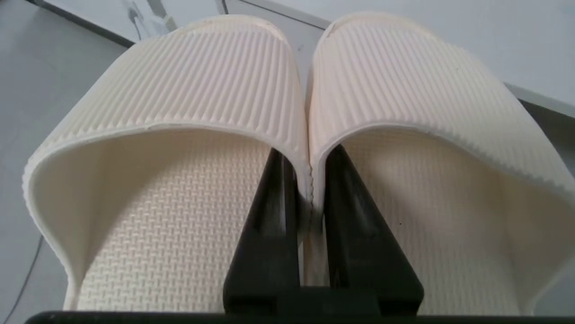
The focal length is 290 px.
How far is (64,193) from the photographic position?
0.533 ft

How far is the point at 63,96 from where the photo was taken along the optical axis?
123.9 cm

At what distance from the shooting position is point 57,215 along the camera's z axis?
0.508ft
